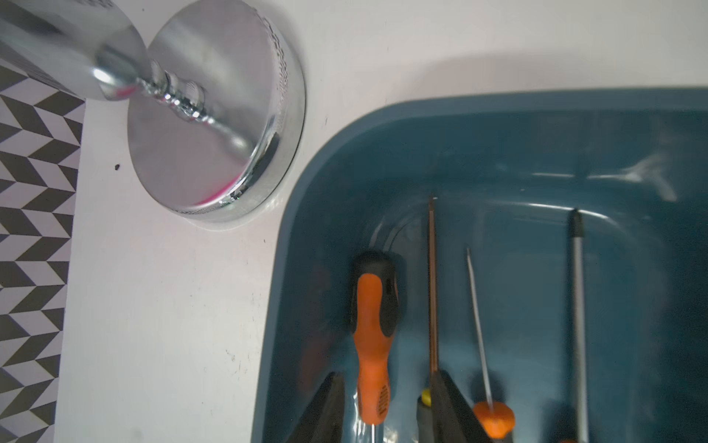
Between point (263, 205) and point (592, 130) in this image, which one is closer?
point (592, 130)

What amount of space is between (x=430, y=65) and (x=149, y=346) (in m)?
0.301

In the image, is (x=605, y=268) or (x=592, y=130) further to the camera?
(x=605, y=268)

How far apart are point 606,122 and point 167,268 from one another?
0.285 metres

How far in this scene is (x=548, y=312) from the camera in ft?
0.393

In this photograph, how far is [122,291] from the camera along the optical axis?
22.7 cm

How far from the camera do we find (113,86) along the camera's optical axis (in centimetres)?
12.8

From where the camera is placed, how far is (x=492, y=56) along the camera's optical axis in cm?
14.0

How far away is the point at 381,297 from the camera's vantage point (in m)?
0.125

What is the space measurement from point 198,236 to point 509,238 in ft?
0.732

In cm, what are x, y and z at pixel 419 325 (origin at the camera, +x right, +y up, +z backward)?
(2.7, -4.7, -13.9)

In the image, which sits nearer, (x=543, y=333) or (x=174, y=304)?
(x=543, y=333)

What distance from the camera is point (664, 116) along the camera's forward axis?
64 millimetres

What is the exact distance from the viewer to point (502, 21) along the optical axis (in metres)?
0.139

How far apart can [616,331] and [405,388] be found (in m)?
0.104

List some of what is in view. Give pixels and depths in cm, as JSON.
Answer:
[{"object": "orange-and-black screwdriver", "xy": [374, 325], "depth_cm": 12.4}]

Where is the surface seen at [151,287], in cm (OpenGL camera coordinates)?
(-19.3, -4.3, -21.6)

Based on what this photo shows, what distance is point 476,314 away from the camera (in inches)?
5.12
